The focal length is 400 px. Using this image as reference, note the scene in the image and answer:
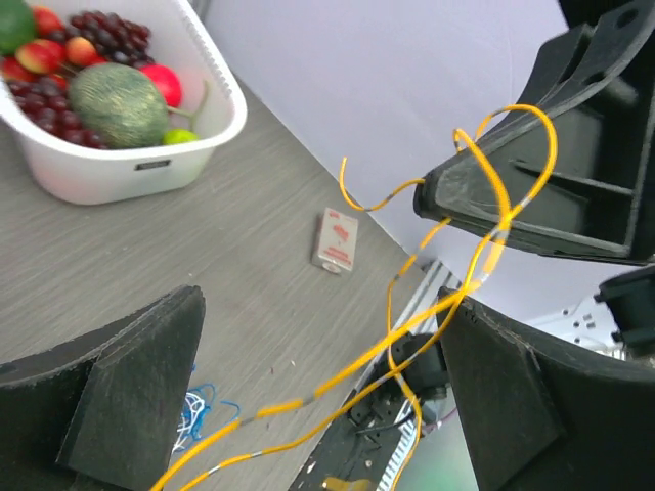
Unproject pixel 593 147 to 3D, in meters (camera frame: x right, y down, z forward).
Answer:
(0.106, -0.040, 0.159)

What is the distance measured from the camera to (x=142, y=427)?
3.67 inches

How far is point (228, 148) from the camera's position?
71.1 cm

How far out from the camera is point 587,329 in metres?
0.456

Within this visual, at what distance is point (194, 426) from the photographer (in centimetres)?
47.7

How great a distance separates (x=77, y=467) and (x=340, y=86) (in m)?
0.773

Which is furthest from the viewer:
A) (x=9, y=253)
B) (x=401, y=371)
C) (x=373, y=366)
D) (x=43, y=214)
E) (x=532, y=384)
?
(x=373, y=366)

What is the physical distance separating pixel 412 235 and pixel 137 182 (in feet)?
1.765

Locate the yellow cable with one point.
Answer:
(280, 408)

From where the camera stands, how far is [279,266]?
65.1 centimetres

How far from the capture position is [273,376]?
55.7 centimetres

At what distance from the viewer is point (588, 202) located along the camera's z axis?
0.157 metres

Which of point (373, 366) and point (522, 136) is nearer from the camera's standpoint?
point (522, 136)

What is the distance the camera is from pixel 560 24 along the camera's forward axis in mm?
539

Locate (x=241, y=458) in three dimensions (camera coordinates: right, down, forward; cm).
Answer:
(-10.7, 25.7, 48.6)

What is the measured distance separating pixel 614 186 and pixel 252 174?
622 millimetres

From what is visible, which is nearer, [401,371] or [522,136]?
[522,136]

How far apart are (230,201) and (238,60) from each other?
1.220 feet
